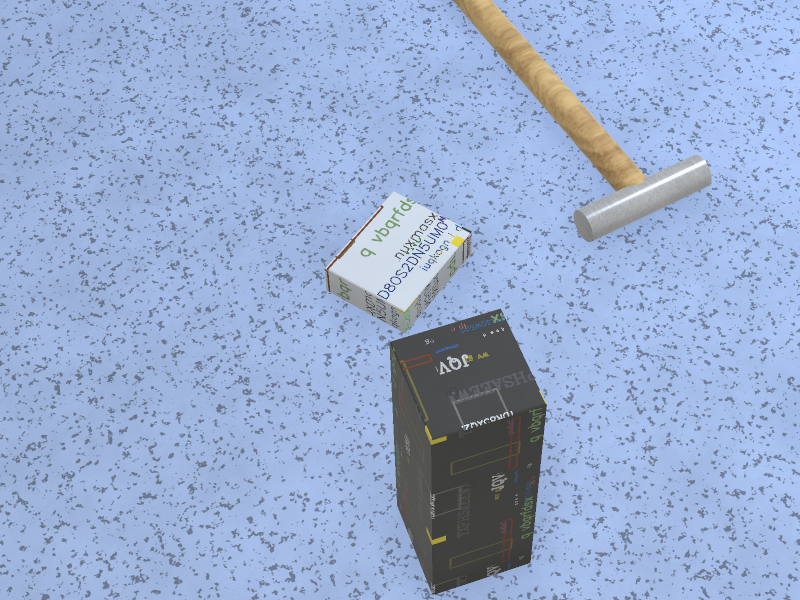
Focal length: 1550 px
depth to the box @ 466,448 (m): 0.88
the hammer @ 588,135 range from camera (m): 1.22
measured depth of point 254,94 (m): 1.29
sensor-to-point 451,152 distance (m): 1.24
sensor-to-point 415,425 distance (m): 0.89
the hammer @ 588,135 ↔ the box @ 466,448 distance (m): 0.42
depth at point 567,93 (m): 1.25
